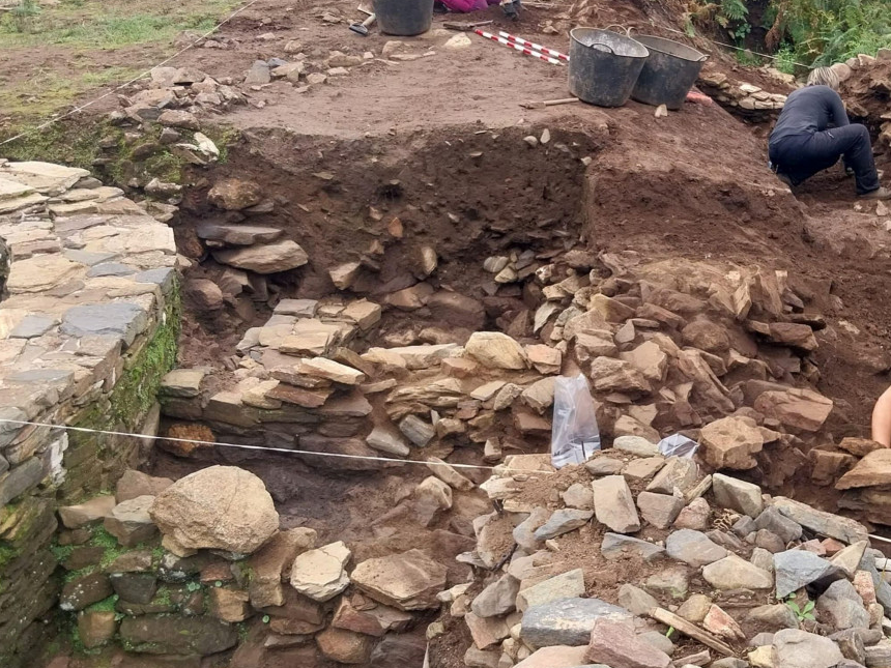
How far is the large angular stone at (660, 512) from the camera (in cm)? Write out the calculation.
Endpoints: (636, 504), (683, 504)
Actual size ≈ 16.1 cm
Apparent size = 683 − 636 = 47 px
Focal length ≈ 930 px
Distance from the camera = focal length × actual size / apparent size = 930 × 16.1 / 47 = 318.6 cm
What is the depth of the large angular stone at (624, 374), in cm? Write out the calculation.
Endpoints: (588, 377), (649, 383)
Actual size ≈ 28.3 cm
Apparent size = √((649 − 588)² + (383 − 377)²) = 61 px
Distance from the camera = focal length × actual size / apparent size = 930 × 28.3 / 61 = 431.5 cm
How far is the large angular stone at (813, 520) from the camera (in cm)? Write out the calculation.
Endpoints: (771, 503), (868, 536)
Actual size ≈ 33.8 cm
Apparent size = √((868 − 771)² + (536 − 503)²) = 102 px
Distance from the camera = focal length × actual size / apparent size = 930 × 33.8 / 102 = 308.2 cm
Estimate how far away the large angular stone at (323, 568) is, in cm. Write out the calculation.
Endpoints: (288, 575), (348, 575)
Actual size ≈ 25.2 cm
Apparent size = 348 − 288 = 60 px
Distance from the camera = focal length × actual size / apparent size = 930 × 25.2 / 60 = 390.6 cm
